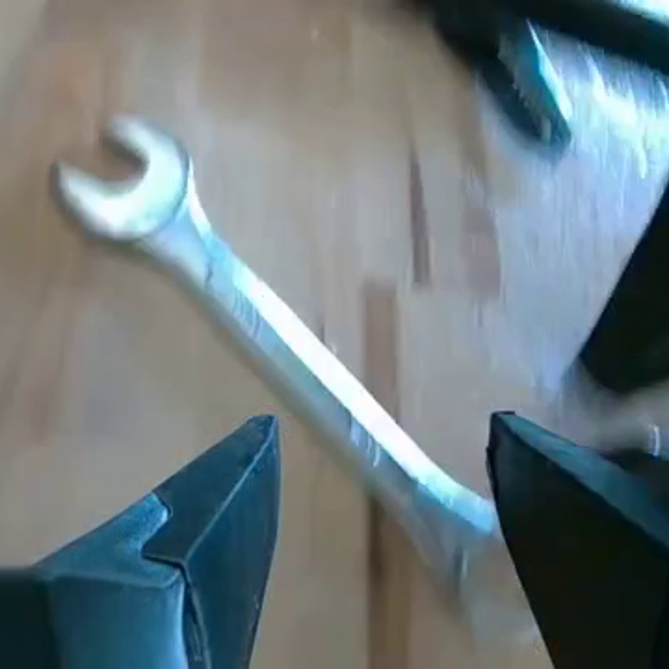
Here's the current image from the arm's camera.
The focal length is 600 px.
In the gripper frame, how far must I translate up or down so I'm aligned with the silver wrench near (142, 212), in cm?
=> up 3.4 cm
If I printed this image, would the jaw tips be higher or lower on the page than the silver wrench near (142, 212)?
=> lower
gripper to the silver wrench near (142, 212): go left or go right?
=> left
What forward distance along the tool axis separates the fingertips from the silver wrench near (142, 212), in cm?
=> 4.2 cm
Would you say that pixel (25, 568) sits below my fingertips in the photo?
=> yes
